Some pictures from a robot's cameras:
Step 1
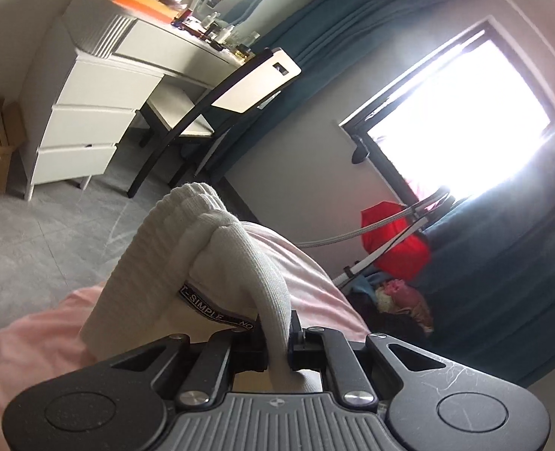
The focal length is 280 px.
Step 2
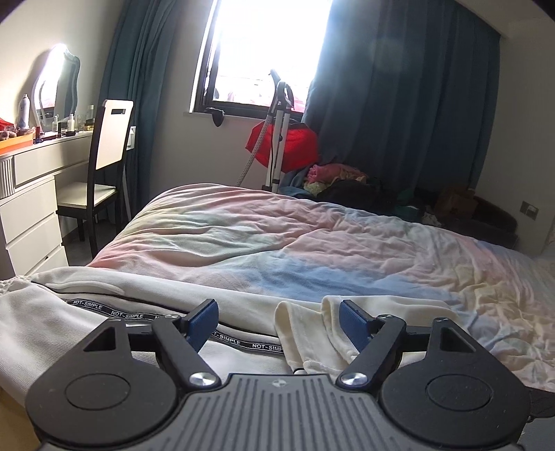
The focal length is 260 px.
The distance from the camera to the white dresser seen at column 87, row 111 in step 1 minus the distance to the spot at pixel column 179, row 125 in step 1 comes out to -35.3 centimeters.
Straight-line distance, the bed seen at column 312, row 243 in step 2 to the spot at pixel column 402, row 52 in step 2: 178.6 centimeters.
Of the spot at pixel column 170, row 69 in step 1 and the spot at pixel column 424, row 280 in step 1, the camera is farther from the spot at pixel column 424, row 280 in step 1.
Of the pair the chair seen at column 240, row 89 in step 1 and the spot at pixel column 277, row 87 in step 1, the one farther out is the spot at pixel column 277, row 87 in step 1.
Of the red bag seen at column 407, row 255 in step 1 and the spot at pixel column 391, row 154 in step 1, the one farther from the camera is the spot at pixel column 391, row 154 in step 1.
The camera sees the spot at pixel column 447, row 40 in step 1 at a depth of 125.4 centimeters.
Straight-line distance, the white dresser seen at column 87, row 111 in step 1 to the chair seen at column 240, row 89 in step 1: 64.3 centimeters.
